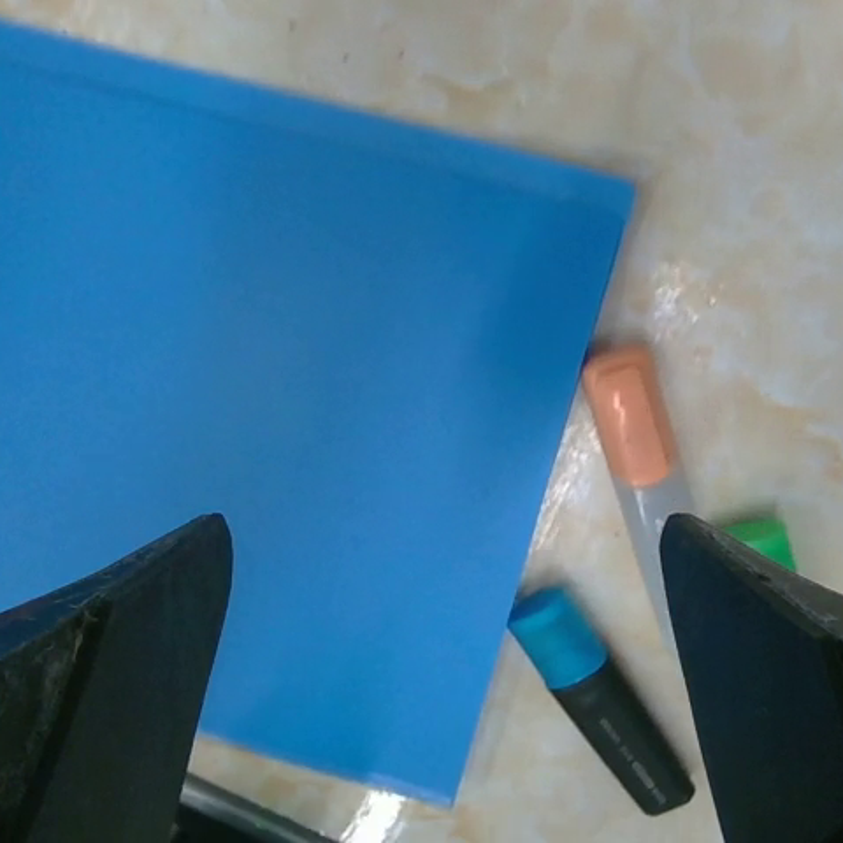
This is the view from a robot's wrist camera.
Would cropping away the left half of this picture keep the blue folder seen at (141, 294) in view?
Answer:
no
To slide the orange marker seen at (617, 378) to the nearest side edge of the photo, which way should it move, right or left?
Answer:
right
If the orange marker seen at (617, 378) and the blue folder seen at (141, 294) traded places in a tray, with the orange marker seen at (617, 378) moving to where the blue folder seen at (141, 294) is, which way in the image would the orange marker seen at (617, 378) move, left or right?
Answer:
left
